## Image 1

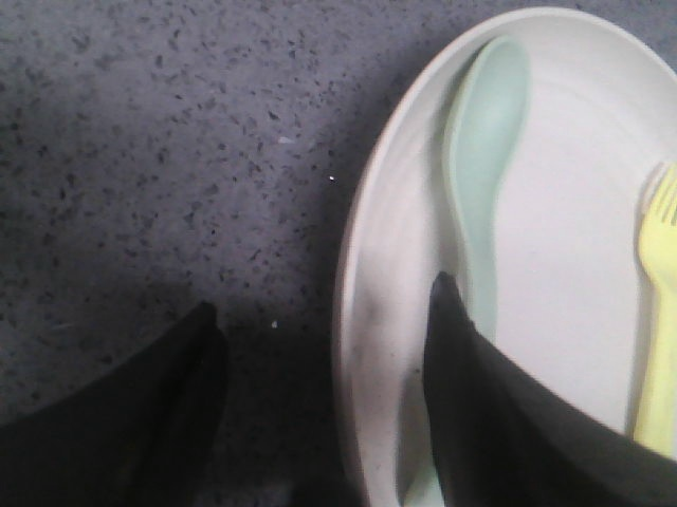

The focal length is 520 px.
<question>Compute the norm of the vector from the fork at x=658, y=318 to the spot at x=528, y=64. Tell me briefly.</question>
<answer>Roughly 12.5 centimetres in a straight line.</answer>
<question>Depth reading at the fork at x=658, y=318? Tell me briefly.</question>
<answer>Around 22.1 centimetres.</answer>
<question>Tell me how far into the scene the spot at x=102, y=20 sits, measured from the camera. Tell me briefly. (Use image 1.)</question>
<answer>Roughly 13.6 centimetres.</answer>
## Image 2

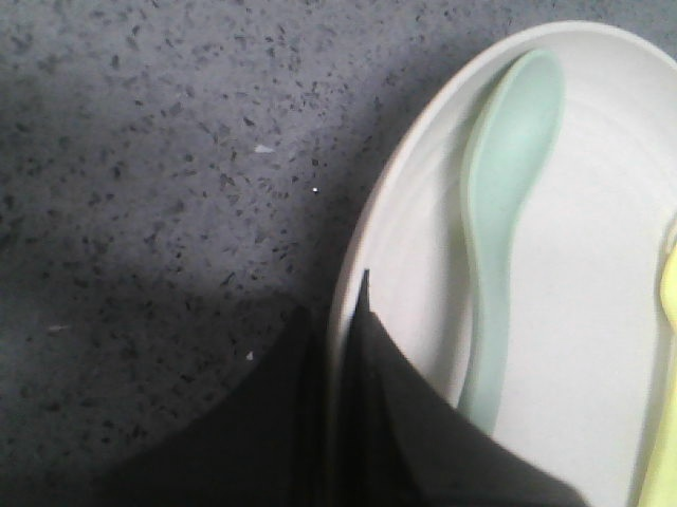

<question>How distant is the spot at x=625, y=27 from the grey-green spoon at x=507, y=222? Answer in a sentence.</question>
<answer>They're about 14.4 centimetres apart.</answer>
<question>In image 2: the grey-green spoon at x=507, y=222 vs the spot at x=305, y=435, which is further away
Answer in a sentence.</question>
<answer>The grey-green spoon at x=507, y=222 sits farther back.</answer>
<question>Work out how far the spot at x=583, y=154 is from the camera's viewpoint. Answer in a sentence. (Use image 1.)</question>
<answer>That's 21.6 centimetres.</answer>
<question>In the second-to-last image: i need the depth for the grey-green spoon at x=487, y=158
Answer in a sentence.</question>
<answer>It's 17.3 centimetres away.</answer>
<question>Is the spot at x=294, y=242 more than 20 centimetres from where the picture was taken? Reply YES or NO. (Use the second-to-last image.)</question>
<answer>NO</answer>
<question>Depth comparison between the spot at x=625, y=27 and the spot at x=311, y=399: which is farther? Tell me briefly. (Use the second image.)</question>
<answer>Probably the spot at x=625, y=27.</answer>
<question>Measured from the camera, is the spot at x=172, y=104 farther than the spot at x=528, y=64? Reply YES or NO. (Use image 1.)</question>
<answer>NO</answer>
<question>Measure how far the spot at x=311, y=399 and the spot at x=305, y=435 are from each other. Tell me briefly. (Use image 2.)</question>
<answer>1.3 centimetres or so.</answer>
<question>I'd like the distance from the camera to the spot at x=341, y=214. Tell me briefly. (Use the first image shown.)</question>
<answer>Somewhere near 16.4 centimetres.</answer>
